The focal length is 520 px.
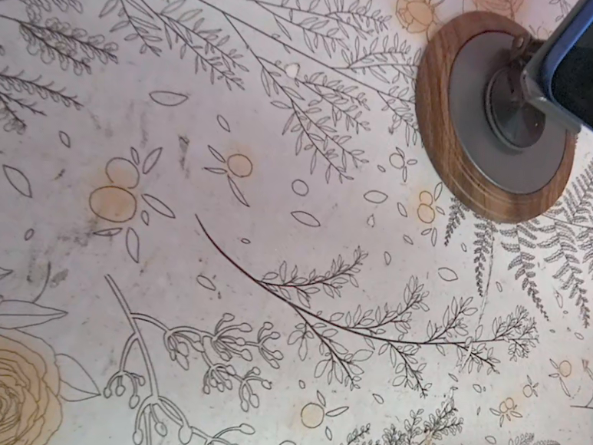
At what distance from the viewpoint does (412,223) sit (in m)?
0.221

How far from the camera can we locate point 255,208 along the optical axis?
203 mm

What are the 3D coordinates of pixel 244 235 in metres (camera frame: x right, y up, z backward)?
(-0.017, -0.006, -0.200)

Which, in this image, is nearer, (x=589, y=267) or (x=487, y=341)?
(x=487, y=341)

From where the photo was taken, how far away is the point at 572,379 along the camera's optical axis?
233 mm

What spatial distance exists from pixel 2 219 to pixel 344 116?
0.117m

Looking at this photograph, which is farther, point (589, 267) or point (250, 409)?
point (589, 267)

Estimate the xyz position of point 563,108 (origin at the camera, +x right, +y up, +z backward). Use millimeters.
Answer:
(95, 39, -175)

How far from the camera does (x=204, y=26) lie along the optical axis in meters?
0.211

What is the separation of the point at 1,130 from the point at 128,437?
0.093m

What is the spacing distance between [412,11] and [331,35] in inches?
1.72

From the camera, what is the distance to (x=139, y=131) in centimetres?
19.7

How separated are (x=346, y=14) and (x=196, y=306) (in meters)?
0.127

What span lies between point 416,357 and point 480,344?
0.113 feet

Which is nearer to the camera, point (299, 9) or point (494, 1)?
point (299, 9)

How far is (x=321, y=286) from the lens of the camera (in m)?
0.204

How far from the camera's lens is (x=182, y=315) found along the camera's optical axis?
189mm

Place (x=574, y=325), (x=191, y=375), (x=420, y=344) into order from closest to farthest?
1. (x=191, y=375)
2. (x=420, y=344)
3. (x=574, y=325)

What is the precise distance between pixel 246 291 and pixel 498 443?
130 mm

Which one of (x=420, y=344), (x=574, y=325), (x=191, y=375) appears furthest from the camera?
(x=574, y=325)

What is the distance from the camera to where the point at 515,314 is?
229mm

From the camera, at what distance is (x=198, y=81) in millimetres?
206

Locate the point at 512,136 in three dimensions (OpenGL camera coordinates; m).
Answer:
(0.099, 0.038, -0.229)
